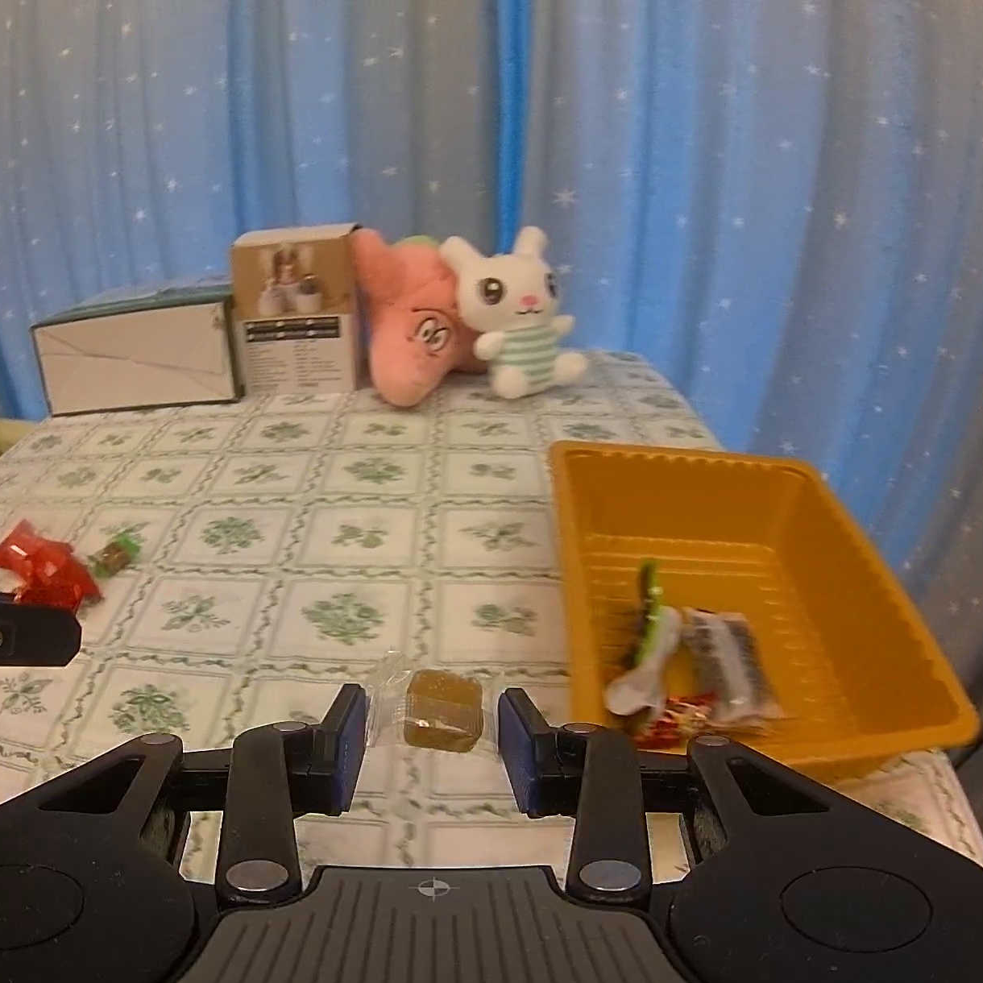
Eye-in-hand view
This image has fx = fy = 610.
Prompt: Is the width of the brown sweet above 1.4 inches? Answer yes or no.
Response: No.

Prompt: From the camera's point of view, which is nearer: the brown sweet or the white bunny plush? Answer in a sentence.
Response: Between the brown sweet and the white bunny plush, the lens is nearest to the brown sweet.

Prompt: Based on this photo, what's the distance between the brown sweet at (445, 703) and the white bunny plush at (508, 296)? A rough figure will do. Answer in a sentence.
Response: The distance of the brown sweet at (445, 703) from the white bunny plush at (508, 296) is about 21 inches.

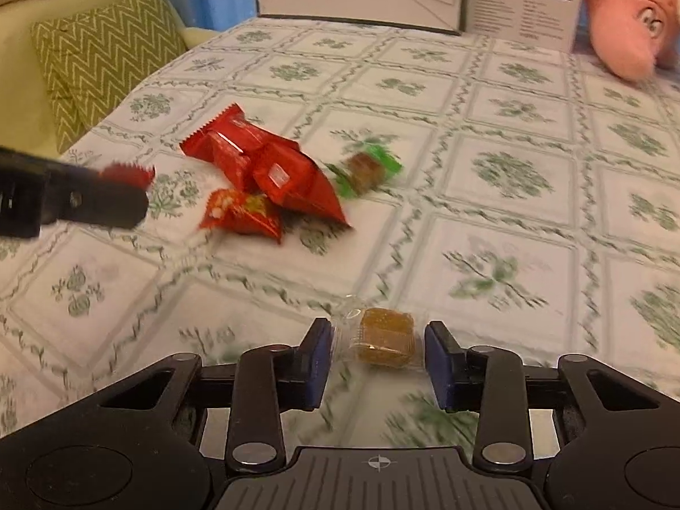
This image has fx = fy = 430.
Prompt: Is the width of the red wrapper at (235, 211) above 0.4 inches? Answer yes or no.
Response: Yes.

Prompt: From the camera's point of view, which is nearer: the brown sweet at (387, 332) or the red wrapper at (235, 211)? Answer in a sentence.
Response: Between the brown sweet at (387, 332) and the red wrapper at (235, 211), the lens is nearest to the brown sweet.

Prompt: Based on this photo, what's the distance between the brown sweet at (387, 332) and the red wrapper at (235, 211)? A rough figure will do. Answer in a sentence.
Response: The distance of the brown sweet at (387, 332) from the red wrapper at (235, 211) is about 4 inches.

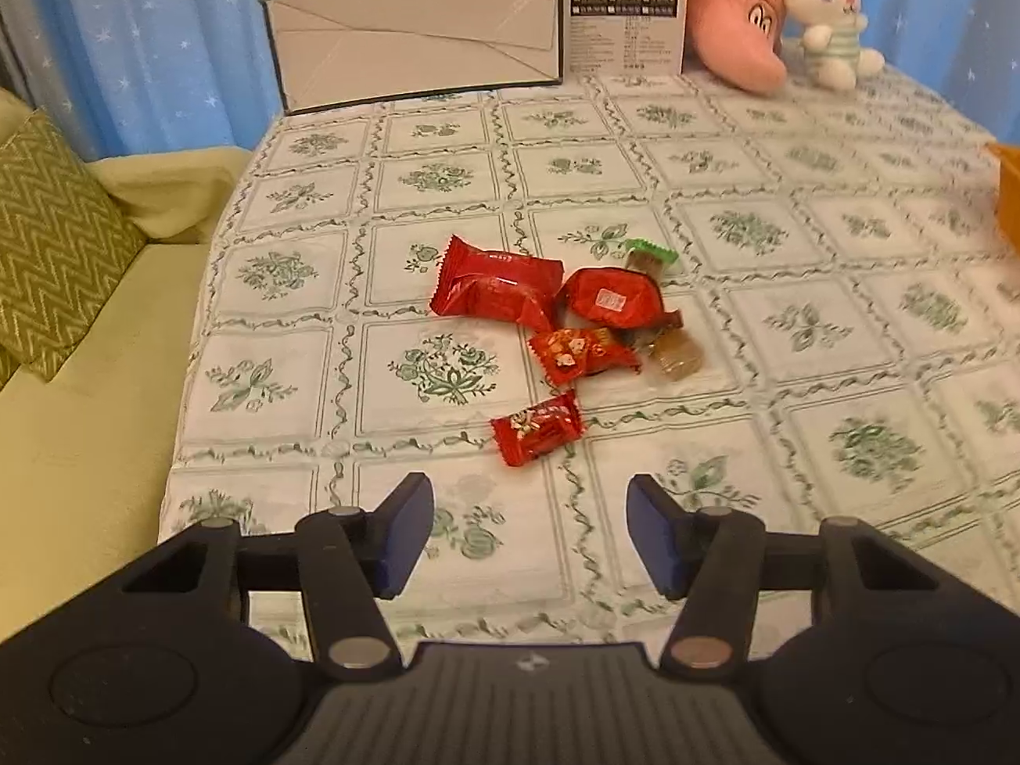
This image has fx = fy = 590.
Prompt: Is the width of the round red packet at (622, 299) above 0.48 inches? Answer yes or no.
Response: Yes.

Prompt: From the camera's point of view, which is nearer: the round red packet at (622, 299) or the small red printed packet at (544, 426)? Answer in a sentence.
Response: Between the round red packet at (622, 299) and the small red printed packet at (544, 426), the lens is nearest to the small red printed packet.

Prompt: Based on this photo, what's the distance between the pink plush at (734, 12) and the small red printed packet at (544, 426)? A rough figure will do. Answer in a sentence.
Response: The distance of the pink plush at (734, 12) from the small red printed packet at (544, 426) is about 20 inches.

